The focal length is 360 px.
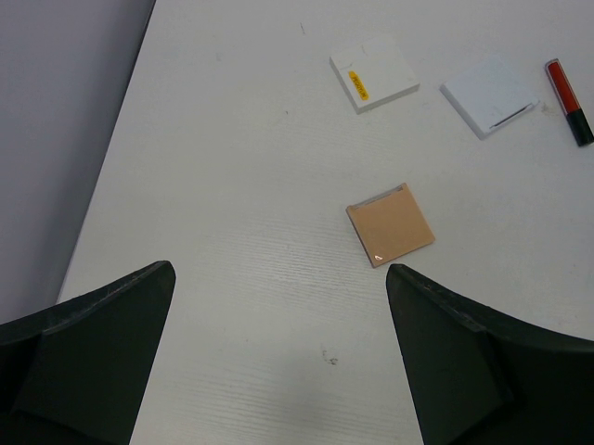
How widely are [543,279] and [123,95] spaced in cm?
50.7

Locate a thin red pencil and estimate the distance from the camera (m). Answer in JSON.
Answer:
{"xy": [568, 88], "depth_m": 0.386}

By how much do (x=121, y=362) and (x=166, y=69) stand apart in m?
0.408

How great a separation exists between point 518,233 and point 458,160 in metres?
0.095

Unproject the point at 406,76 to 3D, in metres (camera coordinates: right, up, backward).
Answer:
(0.126, 0.168, -0.397)

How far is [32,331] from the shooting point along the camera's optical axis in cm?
7.6

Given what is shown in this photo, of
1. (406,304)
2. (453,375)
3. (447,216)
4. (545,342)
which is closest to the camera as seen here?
(545,342)

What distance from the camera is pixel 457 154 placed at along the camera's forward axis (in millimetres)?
384

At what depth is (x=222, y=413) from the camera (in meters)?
0.335

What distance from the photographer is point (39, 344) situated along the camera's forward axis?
72mm

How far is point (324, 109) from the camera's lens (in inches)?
15.92

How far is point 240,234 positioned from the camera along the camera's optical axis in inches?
14.78

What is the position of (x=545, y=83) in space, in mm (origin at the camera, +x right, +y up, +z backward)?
(281, 161, -399)

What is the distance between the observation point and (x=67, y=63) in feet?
1.217

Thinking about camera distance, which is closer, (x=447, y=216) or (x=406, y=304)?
(x=406, y=304)

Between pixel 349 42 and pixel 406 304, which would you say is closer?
pixel 406 304

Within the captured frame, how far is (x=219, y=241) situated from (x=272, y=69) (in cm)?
21.1

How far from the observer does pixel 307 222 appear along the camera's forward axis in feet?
1.229
